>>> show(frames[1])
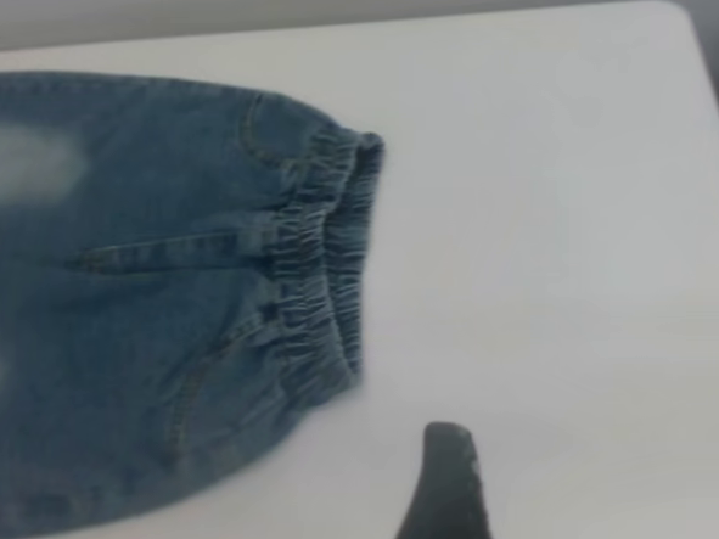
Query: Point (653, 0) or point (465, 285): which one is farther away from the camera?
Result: Point (653, 0).
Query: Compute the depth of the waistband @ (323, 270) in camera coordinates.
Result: About 20.4 inches.
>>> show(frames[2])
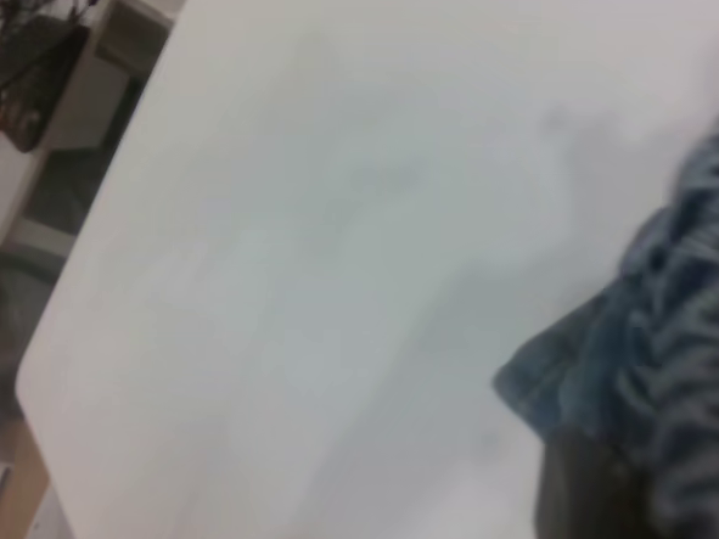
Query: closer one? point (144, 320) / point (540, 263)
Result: Point (540, 263).
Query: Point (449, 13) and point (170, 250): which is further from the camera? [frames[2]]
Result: Point (170, 250).
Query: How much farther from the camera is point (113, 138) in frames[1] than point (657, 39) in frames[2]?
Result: 12.3 inches.
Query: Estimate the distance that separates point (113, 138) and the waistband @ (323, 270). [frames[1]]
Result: About 9.7 inches.
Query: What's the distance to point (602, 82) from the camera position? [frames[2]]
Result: About 13.3 inches.
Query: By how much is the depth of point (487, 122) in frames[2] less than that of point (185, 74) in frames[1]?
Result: 12.4 inches.
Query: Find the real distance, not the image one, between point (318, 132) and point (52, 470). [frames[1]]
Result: About 12.2 inches.
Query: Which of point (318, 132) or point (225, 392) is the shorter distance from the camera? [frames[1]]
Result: Point (225, 392).
